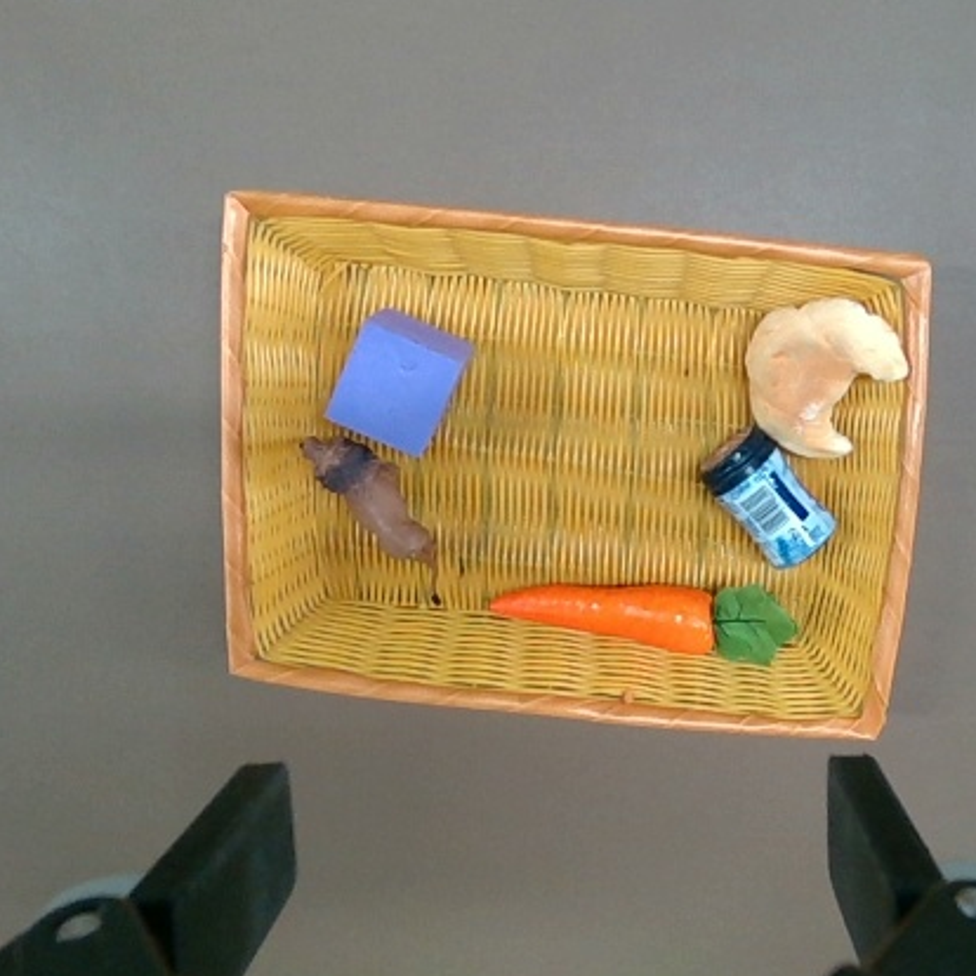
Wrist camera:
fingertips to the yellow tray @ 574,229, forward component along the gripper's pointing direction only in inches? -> 13.8
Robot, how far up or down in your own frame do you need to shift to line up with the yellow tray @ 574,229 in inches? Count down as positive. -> -5.3
